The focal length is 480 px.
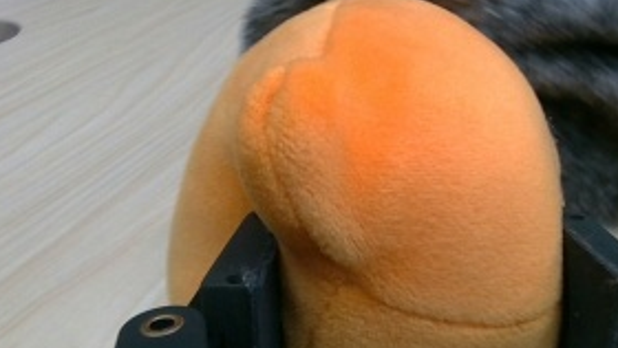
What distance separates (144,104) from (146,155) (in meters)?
0.056

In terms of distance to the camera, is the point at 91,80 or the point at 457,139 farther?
the point at 91,80

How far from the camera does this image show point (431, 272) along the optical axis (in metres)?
0.073

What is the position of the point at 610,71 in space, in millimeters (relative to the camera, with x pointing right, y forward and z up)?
(82, 123, 28)

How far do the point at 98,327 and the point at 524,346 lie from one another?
0.591 ft

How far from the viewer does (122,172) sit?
0.278m

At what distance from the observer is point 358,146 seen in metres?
0.077

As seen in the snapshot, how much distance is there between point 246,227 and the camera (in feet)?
0.295

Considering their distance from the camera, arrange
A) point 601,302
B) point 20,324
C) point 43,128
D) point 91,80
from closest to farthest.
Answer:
point 601,302, point 20,324, point 43,128, point 91,80

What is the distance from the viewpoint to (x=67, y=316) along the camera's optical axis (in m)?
0.209

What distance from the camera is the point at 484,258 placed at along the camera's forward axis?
2.86 inches

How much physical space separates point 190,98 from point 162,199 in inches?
3.90

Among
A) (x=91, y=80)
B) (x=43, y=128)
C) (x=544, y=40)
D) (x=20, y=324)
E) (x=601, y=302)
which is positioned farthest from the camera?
(x=91, y=80)

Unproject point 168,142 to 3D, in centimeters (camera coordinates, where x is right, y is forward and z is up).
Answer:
(-8.2, 29.8, 1.8)

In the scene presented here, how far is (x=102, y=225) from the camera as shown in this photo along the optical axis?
24.8 centimetres

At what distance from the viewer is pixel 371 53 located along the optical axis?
0.084 meters

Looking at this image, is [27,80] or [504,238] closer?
[504,238]

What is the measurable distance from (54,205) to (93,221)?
26 millimetres

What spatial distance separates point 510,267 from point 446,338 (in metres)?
0.015

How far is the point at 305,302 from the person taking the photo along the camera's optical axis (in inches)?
3.18

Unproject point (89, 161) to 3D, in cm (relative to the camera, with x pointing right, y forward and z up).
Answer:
(-12.2, 28.7, 0.6)

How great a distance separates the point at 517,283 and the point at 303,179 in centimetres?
3.8

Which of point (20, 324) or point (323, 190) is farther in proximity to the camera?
point (20, 324)
